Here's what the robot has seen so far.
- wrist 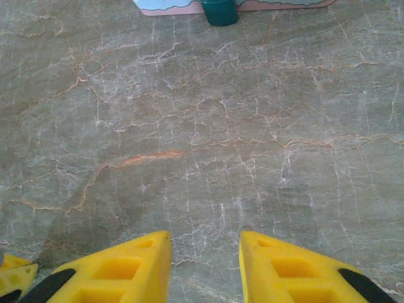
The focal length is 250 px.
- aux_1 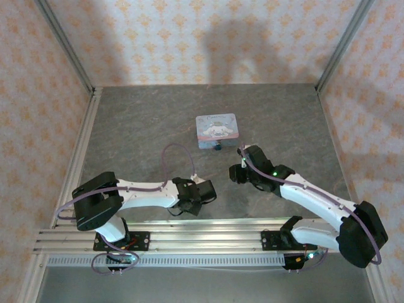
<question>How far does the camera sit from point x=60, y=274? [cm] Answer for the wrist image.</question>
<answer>By my estimate, point x=60, y=274 is 6.2 centimeters from the camera.</answer>
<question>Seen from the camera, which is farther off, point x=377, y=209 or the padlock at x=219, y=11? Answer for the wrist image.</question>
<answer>Of the pair point x=377, y=209 and the padlock at x=219, y=11, the one farther out is the padlock at x=219, y=11.</answer>
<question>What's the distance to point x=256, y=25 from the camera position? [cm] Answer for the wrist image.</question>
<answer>The depth of point x=256, y=25 is 19.5 centimeters.</answer>
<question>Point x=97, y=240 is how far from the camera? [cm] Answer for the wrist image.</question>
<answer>Seen from the camera, point x=97, y=240 lies at a depth of 21.1 centimeters.</answer>
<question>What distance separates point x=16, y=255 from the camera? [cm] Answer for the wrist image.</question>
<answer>Point x=16, y=255 has a depth from the camera of 23.5 centimeters.</answer>
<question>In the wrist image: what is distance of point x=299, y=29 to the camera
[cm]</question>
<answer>The estimated depth of point x=299, y=29 from the camera is 18.4 centimeters.</answer>
